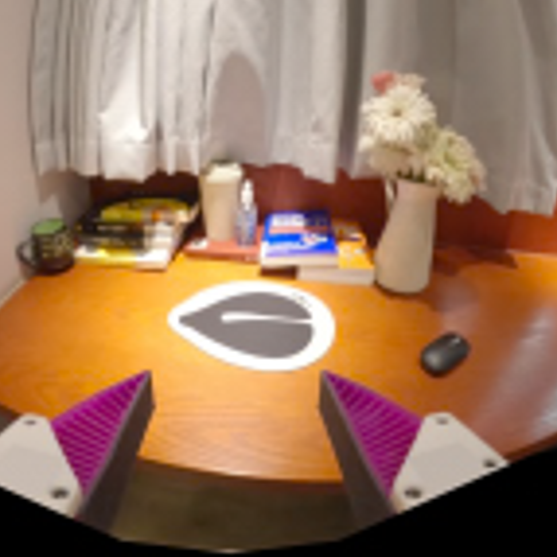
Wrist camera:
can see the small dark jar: yes
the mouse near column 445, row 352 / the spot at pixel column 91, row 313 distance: 58 centimetres
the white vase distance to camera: 59 centimetres
